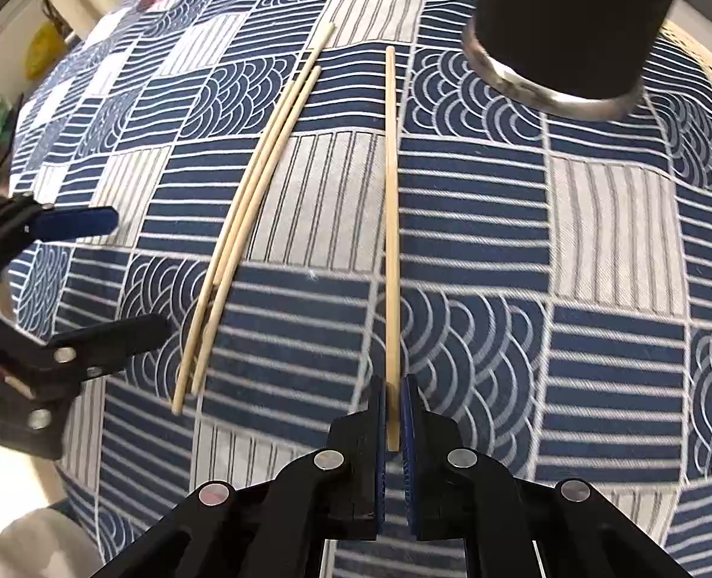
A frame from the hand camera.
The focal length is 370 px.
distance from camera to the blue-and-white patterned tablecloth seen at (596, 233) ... 5.3 inches
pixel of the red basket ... not in the image
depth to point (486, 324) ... 5.4 inches
